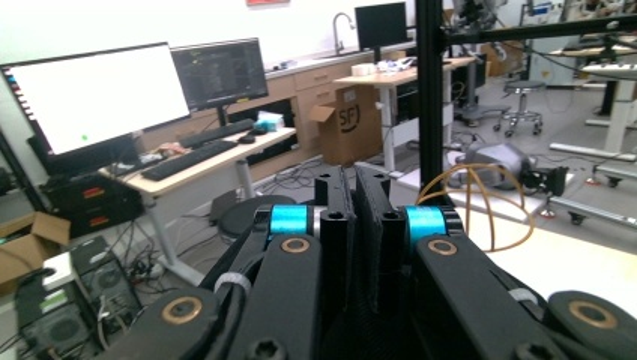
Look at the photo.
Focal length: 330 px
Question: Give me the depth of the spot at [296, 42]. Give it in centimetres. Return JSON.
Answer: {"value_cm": 329.9}

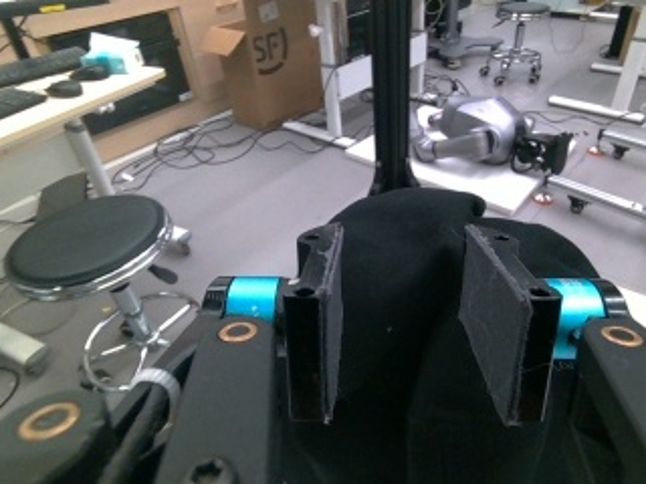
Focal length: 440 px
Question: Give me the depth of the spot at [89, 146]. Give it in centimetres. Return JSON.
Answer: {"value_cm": 159.8}

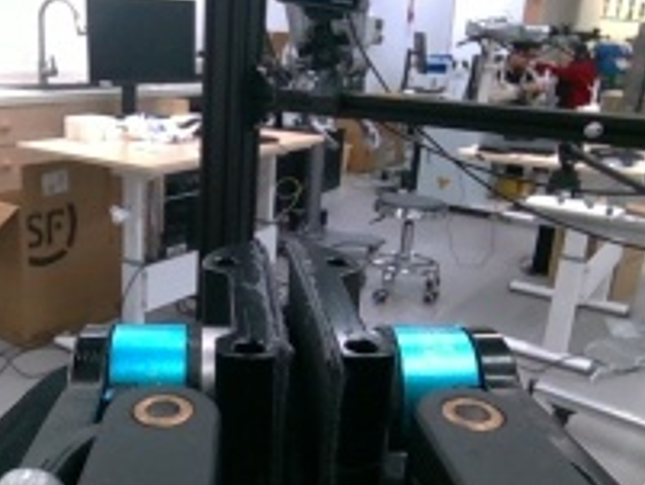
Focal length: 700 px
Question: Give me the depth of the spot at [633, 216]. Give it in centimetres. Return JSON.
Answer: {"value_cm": 135.8}

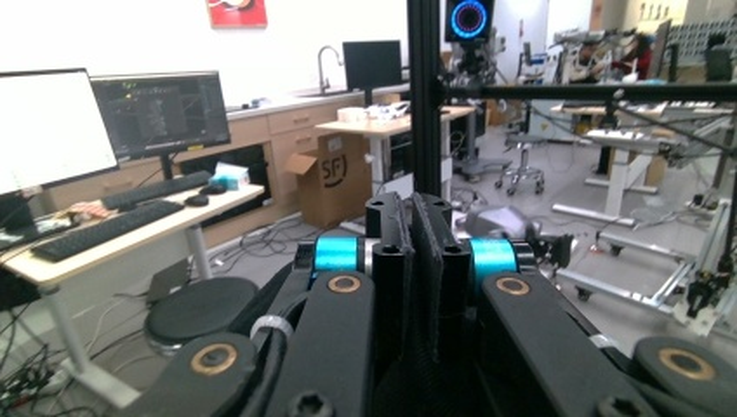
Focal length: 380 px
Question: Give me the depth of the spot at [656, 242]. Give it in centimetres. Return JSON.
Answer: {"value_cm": 215.7}

